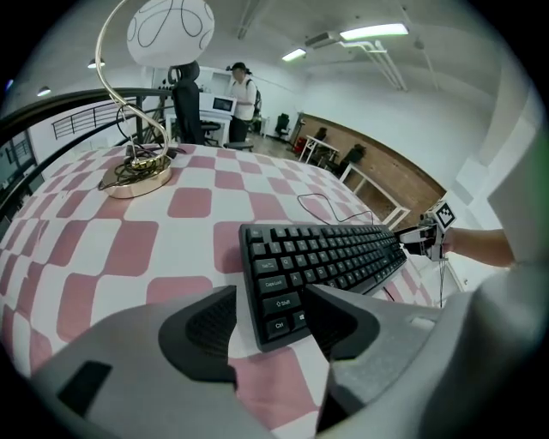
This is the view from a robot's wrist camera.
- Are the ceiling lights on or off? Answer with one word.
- On
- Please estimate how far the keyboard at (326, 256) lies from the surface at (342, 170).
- Approximately 3.52 m.
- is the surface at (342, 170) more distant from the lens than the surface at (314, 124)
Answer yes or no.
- No.
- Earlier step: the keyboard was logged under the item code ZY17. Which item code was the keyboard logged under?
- The keyboard was logged under the item code ZY17.
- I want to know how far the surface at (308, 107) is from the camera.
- Approximately 3.93 m.
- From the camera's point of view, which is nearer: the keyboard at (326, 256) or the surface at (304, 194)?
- The keyboard at (326, 256).
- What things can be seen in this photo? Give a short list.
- Keyboard, checkered tablecloth, lamp, grippers, person, office chair, ceiling lights
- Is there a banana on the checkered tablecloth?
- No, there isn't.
